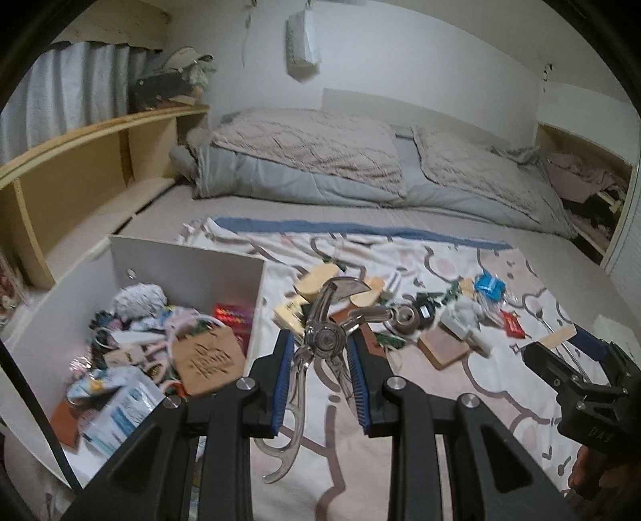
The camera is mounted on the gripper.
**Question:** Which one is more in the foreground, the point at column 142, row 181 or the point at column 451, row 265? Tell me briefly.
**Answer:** Looks like the point at column 451, row 265.

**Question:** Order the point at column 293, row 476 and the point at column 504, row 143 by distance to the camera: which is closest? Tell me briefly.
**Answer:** The point at column 293, row 476 is closer to the camera.

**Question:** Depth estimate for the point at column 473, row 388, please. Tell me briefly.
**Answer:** I'd estimate 0.273 metres.

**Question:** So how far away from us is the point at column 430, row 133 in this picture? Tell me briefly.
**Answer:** 0.905 metres.

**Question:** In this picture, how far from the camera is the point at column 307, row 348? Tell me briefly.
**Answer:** The depth is 0.116 metres.

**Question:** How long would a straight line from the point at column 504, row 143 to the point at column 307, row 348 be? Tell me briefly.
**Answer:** Roughly 1.675 metres in a straight line.

